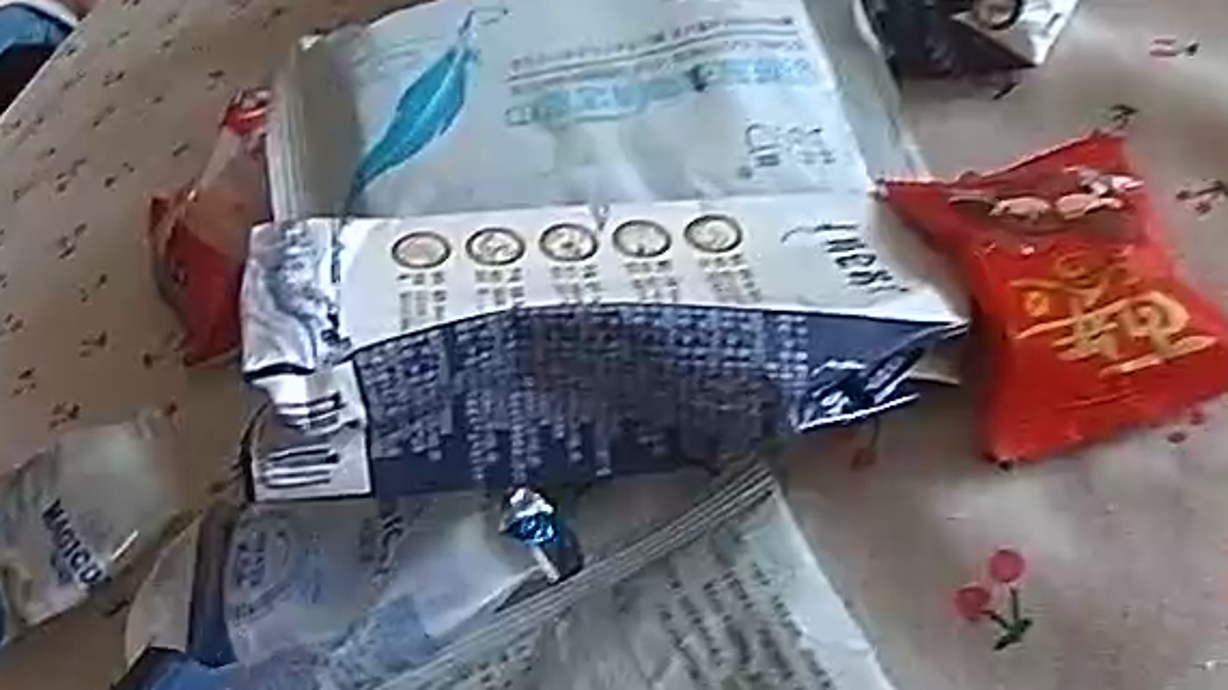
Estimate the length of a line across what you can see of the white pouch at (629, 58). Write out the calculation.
True size ≈ 13.9 cm
Opposite edges: (290, 74), (876, 47)
Size in the image = √((876 − 290)² + (74 − 47)²) = 587 px
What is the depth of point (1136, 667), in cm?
20.1
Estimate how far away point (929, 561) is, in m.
0.23
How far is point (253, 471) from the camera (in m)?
0.21
